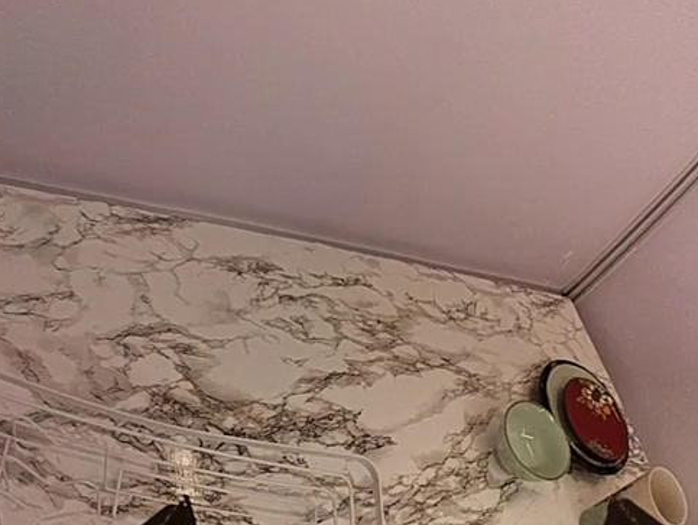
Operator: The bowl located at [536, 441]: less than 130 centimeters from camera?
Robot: Yes
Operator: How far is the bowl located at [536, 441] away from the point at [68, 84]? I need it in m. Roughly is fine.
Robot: 0.76
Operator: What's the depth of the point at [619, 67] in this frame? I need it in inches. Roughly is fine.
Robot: 24
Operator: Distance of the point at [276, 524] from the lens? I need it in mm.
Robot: 429
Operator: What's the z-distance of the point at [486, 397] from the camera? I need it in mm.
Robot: 677
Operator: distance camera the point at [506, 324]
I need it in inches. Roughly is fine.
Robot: 32
